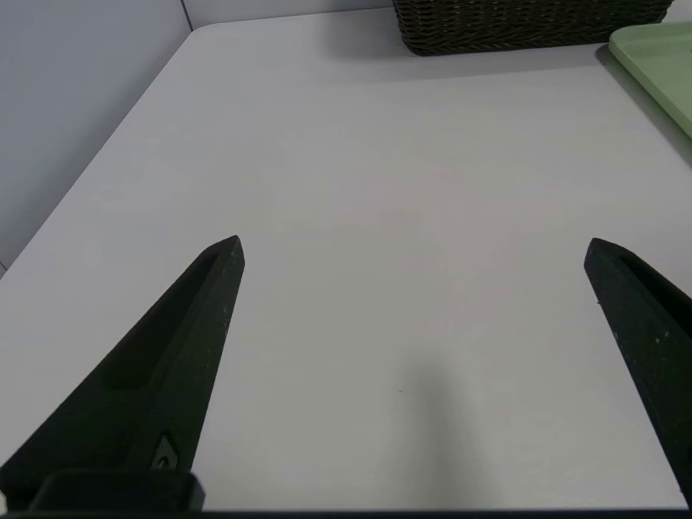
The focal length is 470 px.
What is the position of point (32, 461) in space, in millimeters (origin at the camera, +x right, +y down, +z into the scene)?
(-42, 27, 65)

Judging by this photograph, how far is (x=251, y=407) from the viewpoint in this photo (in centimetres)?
20.1

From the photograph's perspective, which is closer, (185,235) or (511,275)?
(511,275)

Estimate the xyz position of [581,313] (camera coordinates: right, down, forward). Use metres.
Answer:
(0.110, 0.025, 0.210)

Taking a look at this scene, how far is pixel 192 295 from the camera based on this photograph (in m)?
0.10

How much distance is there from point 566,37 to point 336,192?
0.28 meters

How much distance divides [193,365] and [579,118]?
333 millimetres

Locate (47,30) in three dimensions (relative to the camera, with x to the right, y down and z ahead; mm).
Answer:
(-224, -172, 364)

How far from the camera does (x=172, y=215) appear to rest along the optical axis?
1.014 feet

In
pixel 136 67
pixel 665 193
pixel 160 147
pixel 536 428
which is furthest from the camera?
pixel 136 67

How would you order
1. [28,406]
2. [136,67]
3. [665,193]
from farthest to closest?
1. [136,67]
2. [665,193]
3. [28,406]

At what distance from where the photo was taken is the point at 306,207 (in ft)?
0.97

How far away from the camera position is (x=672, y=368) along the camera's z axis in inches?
3.24

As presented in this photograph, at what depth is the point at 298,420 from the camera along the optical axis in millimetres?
194

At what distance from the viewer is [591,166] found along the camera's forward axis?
28.7 cm

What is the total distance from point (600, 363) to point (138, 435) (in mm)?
185

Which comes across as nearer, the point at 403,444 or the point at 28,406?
the point at 403,444

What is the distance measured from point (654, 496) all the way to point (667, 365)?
0.10 m

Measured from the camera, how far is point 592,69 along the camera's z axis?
0.38 m

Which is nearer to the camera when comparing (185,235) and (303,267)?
(303,267)

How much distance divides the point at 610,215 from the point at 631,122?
0.362 feet

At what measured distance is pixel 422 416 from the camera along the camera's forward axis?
7.35 inches

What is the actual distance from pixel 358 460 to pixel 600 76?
36.1 centimetres
